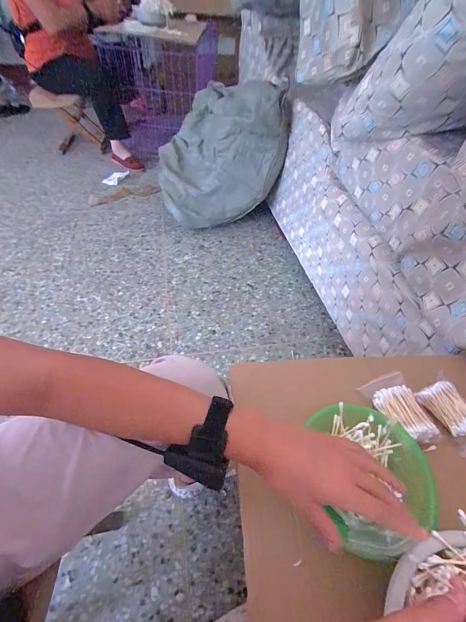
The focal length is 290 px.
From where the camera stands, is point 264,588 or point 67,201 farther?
point 67,201

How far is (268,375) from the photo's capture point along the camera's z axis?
1.596 ft

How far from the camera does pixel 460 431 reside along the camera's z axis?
1.350 feet

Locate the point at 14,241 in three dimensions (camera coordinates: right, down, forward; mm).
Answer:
(-1016, -322, 1362)

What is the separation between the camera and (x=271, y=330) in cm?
109.0

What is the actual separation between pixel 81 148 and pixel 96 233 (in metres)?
0.99

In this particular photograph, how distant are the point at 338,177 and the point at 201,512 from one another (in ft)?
3.36

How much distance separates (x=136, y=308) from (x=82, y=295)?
0.22 metres

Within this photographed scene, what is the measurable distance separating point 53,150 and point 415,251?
7.719ft

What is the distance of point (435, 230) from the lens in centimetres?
54.4

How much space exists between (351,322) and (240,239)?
72.1cm

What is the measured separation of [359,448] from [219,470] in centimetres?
15.6

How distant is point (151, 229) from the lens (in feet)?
4.89

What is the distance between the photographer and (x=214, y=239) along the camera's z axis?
1411 millimetres

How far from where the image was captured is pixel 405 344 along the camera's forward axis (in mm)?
718

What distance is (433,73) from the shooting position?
491mm

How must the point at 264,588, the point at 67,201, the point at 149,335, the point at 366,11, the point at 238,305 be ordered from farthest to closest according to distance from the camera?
the point at 67,201
the point at 238,305
the point at 149,335
the point at 366,11
the point at 264,588

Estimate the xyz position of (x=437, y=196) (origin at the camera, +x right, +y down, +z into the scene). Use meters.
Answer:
(0.385, -0.215, 0.552)

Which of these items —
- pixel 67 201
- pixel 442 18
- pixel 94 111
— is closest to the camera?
pixel 442 18

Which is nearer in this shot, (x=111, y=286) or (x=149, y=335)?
(x=149, y=335)

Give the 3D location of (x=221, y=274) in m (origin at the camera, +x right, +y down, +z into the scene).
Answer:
(-0.048, -0.159, 1.264)

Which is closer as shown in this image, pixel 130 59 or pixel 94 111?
pixel 130 59

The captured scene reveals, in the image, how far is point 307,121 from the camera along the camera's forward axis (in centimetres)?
100.8
